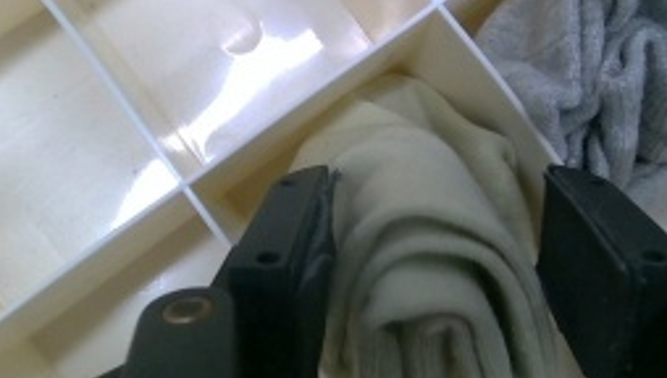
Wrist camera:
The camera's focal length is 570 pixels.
The estimated depth of pixel (237, 74) from the camera is 15 cm.
The nearer to the camera, of pixel (665, 211) and pixel (295, 242), is pixel (295, 242).
The image puts pixel (476, 103) at a depth of 11 cm.
Pixel (135, 148) is farther from the camera than pixel (447, 227) by 7 cm.
Pixel (623, 329) has a depth from the camera of 6 cm.
The 3D distance between pixel (665, 211) and pixel (476, 103) comes to 5 cm.
Pixel (623, 329) and pixel (295, 242) are 4 cm apart.
Between pixel (237, 74) and pixel (447, 227), the distance is 9 cm.
